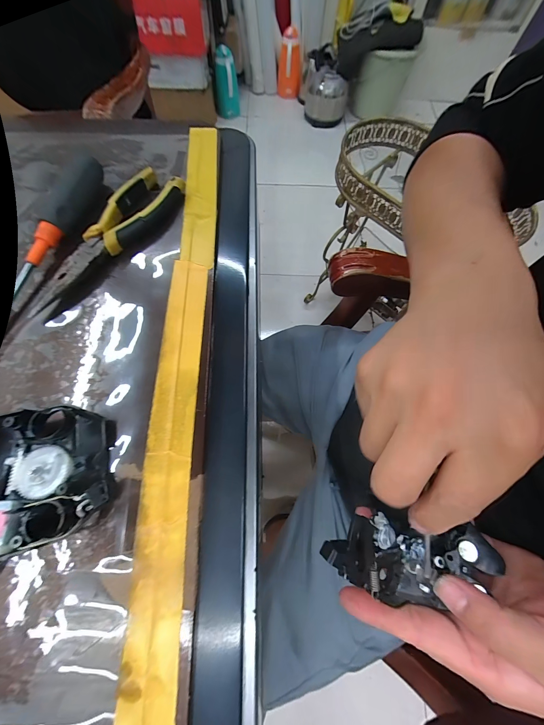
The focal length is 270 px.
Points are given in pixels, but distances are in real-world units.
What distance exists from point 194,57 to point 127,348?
2285 mm

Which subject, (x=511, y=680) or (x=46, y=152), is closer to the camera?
(x=511, y=680)

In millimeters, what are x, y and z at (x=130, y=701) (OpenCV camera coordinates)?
(-82, 196, 155)

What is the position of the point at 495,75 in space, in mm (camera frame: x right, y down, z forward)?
(188, -241, 225)

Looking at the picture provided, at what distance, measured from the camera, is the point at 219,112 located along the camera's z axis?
1.79m

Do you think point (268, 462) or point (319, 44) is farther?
point (319, 44)

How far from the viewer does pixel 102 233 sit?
0.859 feet

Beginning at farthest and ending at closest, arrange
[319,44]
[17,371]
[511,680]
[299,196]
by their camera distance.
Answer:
[319,44], [299,196], [17,371], [511,680]

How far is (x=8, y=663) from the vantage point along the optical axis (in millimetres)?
161

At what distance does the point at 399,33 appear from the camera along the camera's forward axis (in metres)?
1.61

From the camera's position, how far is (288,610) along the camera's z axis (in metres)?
0.33

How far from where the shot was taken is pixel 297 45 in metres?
1.79

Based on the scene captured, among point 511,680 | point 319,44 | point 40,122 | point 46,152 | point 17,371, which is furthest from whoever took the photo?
point 319,44

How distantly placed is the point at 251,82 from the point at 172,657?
299.8cm

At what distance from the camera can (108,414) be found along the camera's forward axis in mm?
214

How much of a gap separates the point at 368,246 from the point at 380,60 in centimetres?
152.2

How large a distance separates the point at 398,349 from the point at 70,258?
0.29 m

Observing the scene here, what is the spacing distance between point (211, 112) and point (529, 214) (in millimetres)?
2194

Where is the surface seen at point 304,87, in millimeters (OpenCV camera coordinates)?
(223, -1910, 1862)

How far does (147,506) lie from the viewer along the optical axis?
19.1cm

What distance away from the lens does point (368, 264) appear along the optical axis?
15.79 inches

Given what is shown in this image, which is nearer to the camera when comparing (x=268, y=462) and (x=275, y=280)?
(x=268, y=462)

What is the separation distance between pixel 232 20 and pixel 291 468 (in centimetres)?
282.6
